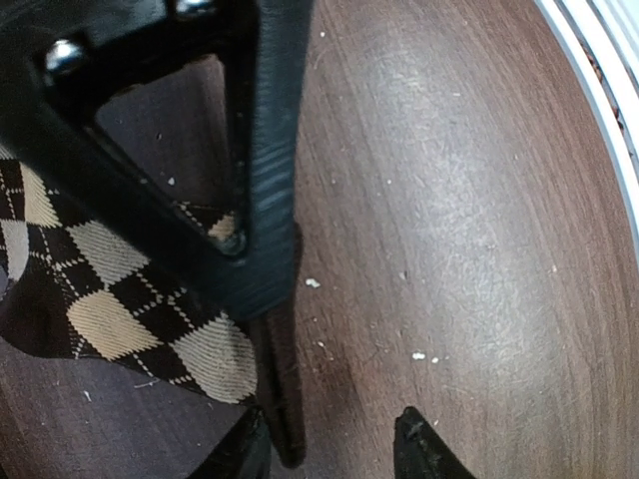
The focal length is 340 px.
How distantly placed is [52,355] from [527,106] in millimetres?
259

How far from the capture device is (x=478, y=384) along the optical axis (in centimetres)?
12.3

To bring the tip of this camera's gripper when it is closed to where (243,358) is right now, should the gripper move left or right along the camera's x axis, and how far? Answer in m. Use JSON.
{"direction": "left", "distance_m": 0.034}

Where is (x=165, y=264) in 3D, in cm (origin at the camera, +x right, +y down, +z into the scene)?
(-3.1, 0.3, 5.8)

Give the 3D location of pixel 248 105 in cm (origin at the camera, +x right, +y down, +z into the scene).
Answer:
(-1.4, -2.5, 5.4)

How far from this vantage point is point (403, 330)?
125 millimetres

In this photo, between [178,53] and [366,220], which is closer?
[178,53]

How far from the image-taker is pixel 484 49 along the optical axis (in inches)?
4.89

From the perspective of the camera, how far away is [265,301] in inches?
2.92

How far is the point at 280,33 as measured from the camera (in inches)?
1.86

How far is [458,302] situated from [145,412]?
0.482 feet

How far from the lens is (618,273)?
0.12 metres

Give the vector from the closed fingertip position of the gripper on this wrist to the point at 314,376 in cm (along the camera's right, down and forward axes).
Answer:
(-0.7, -0.3, 3.3)

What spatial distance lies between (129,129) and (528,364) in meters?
0.21

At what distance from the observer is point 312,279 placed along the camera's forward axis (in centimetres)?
12.6

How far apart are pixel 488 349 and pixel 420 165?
80 millimetres

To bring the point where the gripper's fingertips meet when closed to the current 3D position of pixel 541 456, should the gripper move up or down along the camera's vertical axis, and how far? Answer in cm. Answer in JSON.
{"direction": "down", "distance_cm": 4.9}

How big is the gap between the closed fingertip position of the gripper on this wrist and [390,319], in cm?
4.7

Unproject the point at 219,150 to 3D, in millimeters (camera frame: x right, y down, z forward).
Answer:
(-44, -40, 128)

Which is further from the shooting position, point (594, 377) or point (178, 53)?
point (594, 377)

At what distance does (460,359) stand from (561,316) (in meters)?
0.05

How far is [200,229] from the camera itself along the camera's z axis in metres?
0.06

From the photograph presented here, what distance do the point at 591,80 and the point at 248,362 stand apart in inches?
8.34

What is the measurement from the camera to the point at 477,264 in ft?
0.41

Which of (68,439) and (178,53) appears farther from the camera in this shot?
(68,439)
